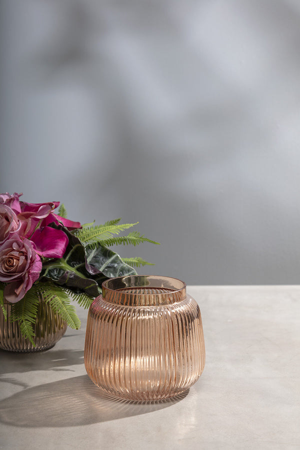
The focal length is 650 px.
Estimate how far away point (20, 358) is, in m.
0.992
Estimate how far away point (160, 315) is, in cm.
84.0
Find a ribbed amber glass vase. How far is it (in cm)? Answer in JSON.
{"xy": [144, 338], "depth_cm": 83.2}
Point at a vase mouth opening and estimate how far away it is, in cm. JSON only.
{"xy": [144, 290], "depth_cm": 91.2}
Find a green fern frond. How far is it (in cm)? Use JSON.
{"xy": [101, 232], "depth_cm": 104.7}
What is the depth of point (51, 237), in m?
0.969
